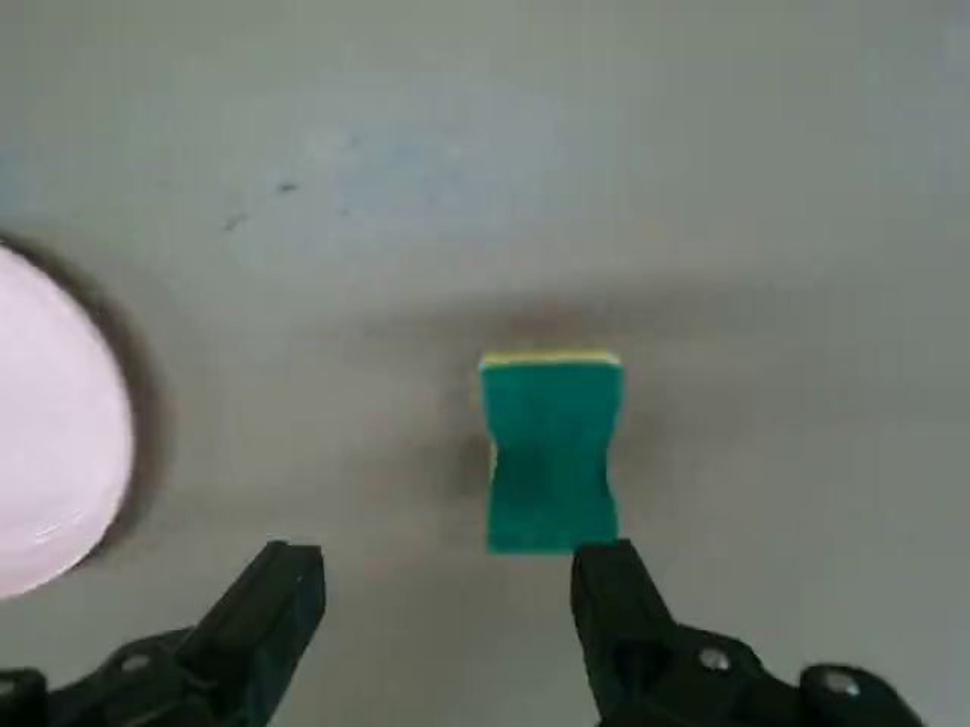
(1) Can you tell me if the pink plate near <65, 408> is right or left of the sponge in this shot?
Solution: left
(2) Is the sponge wider than 30 millimetres in width? True or false?
Solution: true
